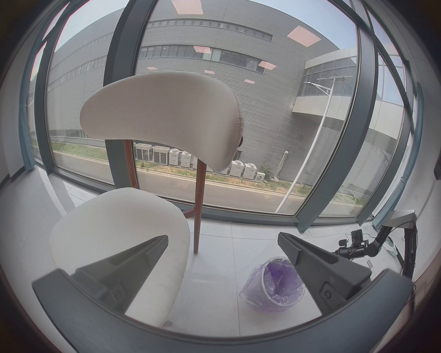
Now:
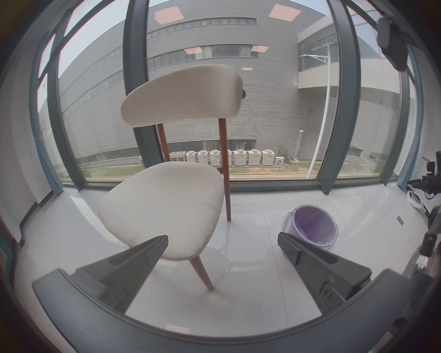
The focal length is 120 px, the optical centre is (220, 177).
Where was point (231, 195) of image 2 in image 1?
[203, 222]
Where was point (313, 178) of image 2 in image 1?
[291, 213]
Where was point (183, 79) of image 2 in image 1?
[161, 89]
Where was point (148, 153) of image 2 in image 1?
[115, 158]
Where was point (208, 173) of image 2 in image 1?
[172, 226]
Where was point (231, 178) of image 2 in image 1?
[206, 201]
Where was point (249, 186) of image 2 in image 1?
[224, 216]
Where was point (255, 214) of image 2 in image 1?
[225, 249]
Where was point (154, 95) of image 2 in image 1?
[120, 102]
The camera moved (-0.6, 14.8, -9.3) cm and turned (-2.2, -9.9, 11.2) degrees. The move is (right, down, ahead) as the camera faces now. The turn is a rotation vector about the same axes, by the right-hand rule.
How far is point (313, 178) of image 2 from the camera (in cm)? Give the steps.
Match in image 1: (291, 213)
Lens distortion: too large to triangulate
Depth ~ 94.4 cm
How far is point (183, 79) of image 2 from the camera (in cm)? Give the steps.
Match in image 1: (161, 89)
Lens distortion: too large to triangulate
Depth ~ 32.1 cm
